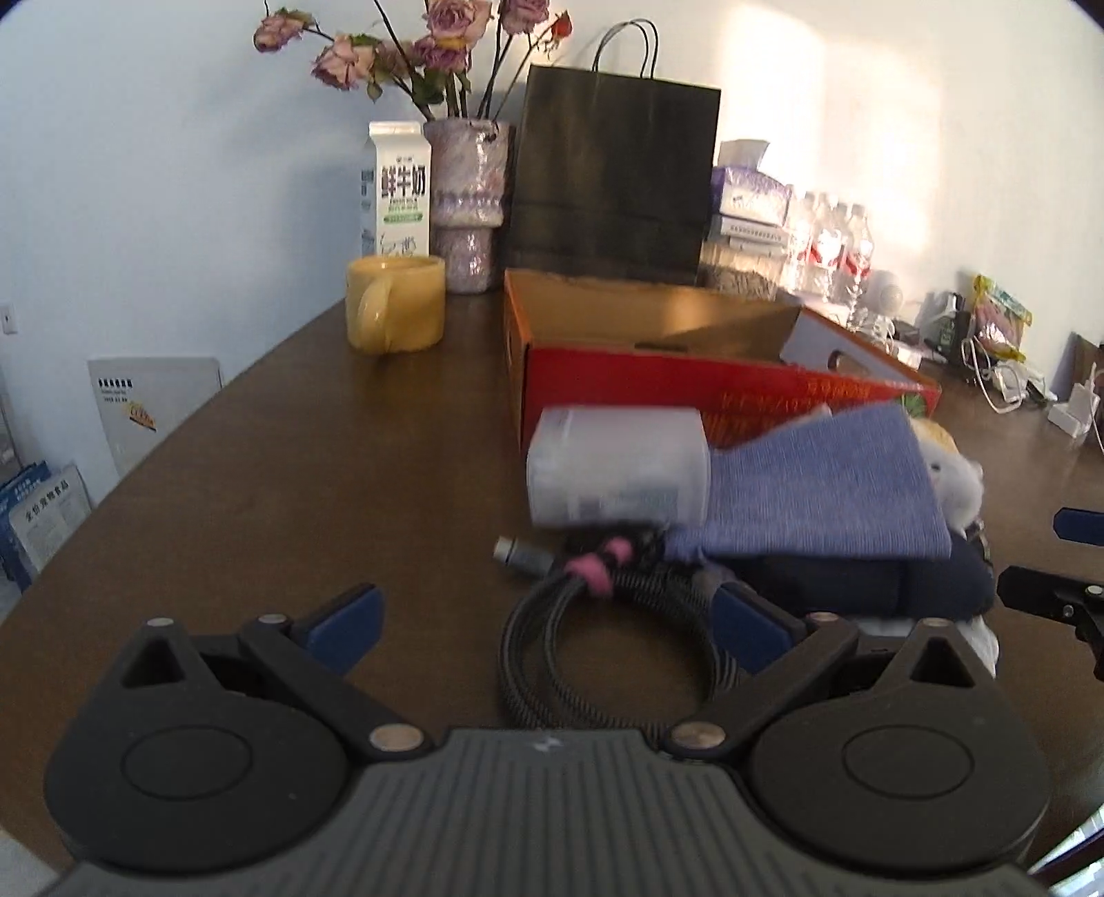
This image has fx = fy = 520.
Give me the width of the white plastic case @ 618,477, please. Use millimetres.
84 mm, roughly.
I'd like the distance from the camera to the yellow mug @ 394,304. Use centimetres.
Roughly 42.1 cm from the viewpoint.
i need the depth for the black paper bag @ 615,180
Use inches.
The camera is 23.3 in from the black paper bag @ 615,180.
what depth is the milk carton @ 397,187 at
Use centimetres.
About 54.0 cm.
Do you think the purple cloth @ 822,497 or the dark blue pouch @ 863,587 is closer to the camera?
The nearer one is the dark blue pouch.
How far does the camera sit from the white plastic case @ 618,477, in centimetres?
22.8 cm from the camera.
